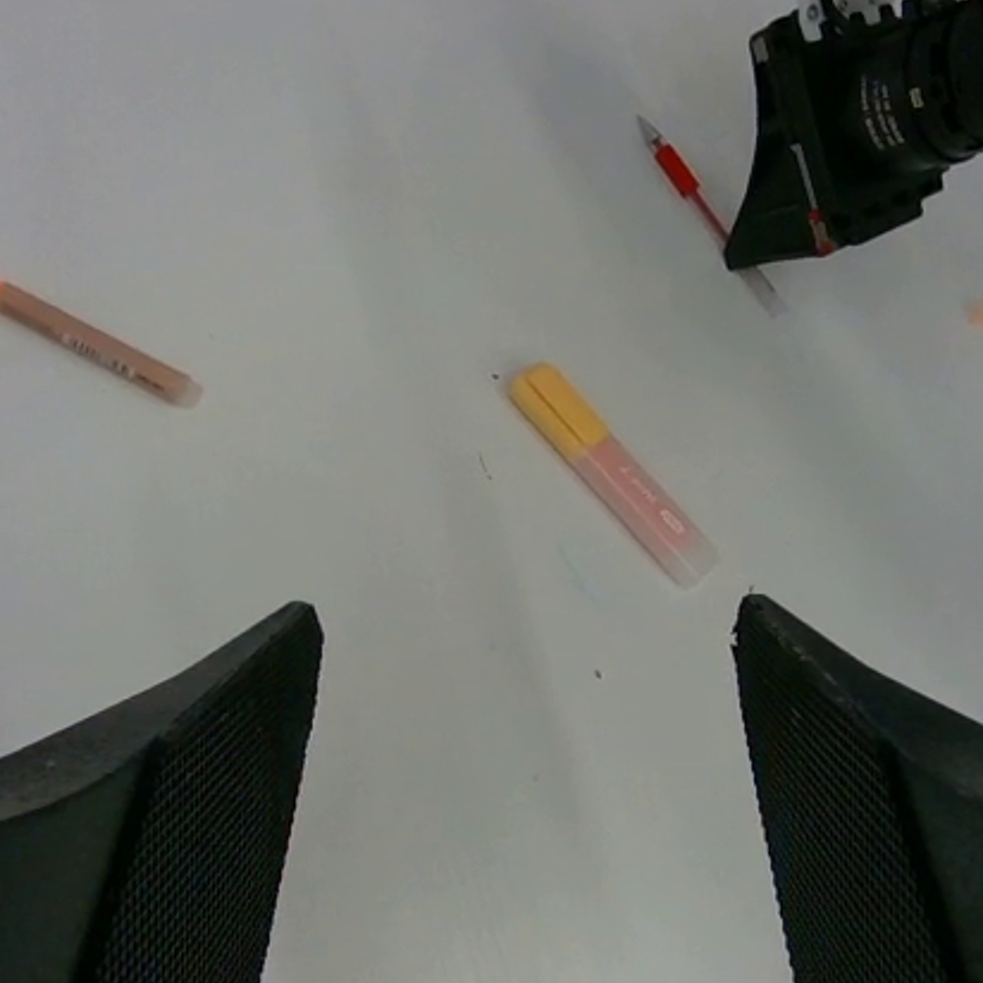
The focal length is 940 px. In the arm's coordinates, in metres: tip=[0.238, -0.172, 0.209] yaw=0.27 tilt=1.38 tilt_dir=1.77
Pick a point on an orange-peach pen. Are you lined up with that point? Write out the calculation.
Orange-peach pen: at (5, 297)
Spot straight below the gripper: (328, 819)
Offset right in the image ≈ -0.140 m
Offset up in the image ≈ 0.177 m
Image right, in the arm's axes = (cos(yaw), sin(yaw)) = (cos(0.27), sin(0.27)) = (0.964, 0.267)
Image up, in the arm's axes = (-sin(yaw), cos(yaw)) = (-0.267, 0.964)
Move = offset right × image right + offset up × image up = -0.140 × (0.964, 0.267) + 0.177 × (-0.267, 0.964) = (-0.182, 0.133) m
Target = tip + move = (0.238, -0.172) + (-0.182, 0.133) = (0.056, -0.039) m
Distance to move = √((-0.182)² + 0.133²) = 0.225 m
Lined up (within 0.02 m)? 0.225 ≥ 0.02, so no
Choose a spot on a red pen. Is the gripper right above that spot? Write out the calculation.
Red pen: at (669, 158)
Spot straight below the gripper: (328, 819)
Offset right in the image ≈ 0.147 m
Offset up in the image ≈ 0.352 m
Image right, in the arm's axes = (cos(yaw), sin(yaw)) = (cos(0.27), sin(0.27)) = (0.964, 0.267)
Image up, in the arm's axes = (-sin(yaw), cos(yaw)) = (-0.267, 0.964)
Move = offset right × image right + offset up × image up = 0.147 × (0.964, 0.267) + 0.352 × (-0.267, 0.964) = (0.048, 0.379) m
Target = tip + move = (0.238, -0.172) + (0.048, 0.379) = (0.286, 0.207) m
Distance to move = √(0.048² + 0.379²) = 0.382 m
Lined up (within 0.02 m)? 0.382 ≥ 0.02, so no
